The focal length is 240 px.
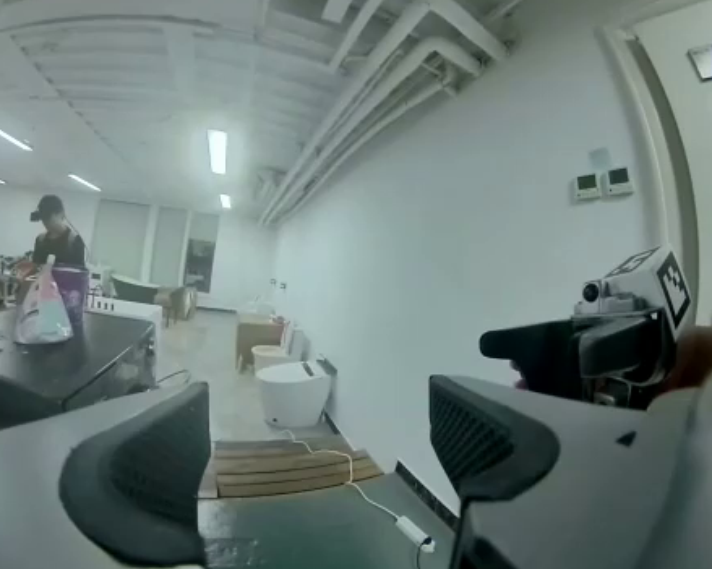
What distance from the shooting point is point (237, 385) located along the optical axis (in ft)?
7.984

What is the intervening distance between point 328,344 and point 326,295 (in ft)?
1.630

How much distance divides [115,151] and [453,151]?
4228 millimetres

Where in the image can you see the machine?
[21, 368]

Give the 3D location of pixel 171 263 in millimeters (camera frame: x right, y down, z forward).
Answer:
(-3615, -377, 3989)

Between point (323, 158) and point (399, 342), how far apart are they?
1.729 meters

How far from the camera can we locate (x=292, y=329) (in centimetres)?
281.2

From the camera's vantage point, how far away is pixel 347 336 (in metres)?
2.007

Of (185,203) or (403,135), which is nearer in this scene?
(403,135)

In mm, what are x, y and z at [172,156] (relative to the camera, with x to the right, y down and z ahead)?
(-2549, -1814, 2600)

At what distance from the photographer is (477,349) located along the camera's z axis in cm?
99.0

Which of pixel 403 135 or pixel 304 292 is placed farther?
pixel 304 292

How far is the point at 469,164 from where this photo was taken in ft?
3.520

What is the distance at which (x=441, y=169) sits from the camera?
4.043 ft

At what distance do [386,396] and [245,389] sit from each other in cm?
169.9

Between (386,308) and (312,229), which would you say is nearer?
(386,308)

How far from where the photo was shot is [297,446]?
1533mm

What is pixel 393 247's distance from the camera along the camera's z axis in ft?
5.226
